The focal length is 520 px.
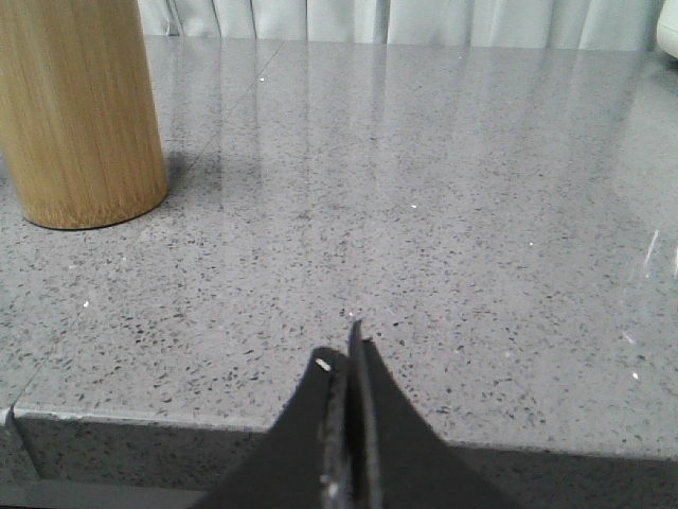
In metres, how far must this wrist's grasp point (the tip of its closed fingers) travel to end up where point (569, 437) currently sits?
0.100

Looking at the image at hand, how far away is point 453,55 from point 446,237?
453 mm

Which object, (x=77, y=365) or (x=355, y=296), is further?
(x=355, y=296)

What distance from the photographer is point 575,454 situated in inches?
6.71

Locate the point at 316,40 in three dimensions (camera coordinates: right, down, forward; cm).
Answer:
(-2.6, -27.7, 72.2)

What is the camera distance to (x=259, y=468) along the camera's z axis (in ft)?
0.230

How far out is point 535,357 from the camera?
0.206 m

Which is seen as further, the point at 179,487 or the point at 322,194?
the point at 322,194

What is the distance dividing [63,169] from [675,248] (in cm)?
31.8

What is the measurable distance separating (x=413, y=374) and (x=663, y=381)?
0.093 metres

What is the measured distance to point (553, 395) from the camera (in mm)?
190

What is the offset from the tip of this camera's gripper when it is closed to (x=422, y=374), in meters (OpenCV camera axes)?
(0.030, 0.018, 0.080)

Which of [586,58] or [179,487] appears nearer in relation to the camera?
[179,487]

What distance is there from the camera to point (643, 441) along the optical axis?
0.174 meters

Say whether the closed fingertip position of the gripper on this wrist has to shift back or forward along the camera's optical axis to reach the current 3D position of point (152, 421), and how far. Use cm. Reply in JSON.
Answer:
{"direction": "forward", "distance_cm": 6.1}

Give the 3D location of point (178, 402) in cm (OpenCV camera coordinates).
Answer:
(-5.5, 5.6, 18.4)

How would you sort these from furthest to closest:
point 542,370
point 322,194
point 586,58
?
point 586,58 > point 322,194 > point 542,370

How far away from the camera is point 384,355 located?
0.674 feet

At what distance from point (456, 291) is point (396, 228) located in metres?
0.061

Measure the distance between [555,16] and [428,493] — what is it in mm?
758

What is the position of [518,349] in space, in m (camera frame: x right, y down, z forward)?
(0.073, 0.043, 0.210)

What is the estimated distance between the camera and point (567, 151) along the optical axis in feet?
1.286

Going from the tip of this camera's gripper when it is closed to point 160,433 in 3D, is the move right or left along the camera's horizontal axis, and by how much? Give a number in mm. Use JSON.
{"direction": "left", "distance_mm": 62}

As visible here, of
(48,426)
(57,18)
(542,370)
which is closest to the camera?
(48,426)

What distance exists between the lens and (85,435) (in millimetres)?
181

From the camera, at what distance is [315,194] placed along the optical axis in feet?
1.064

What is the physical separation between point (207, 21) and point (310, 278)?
1.934 feet
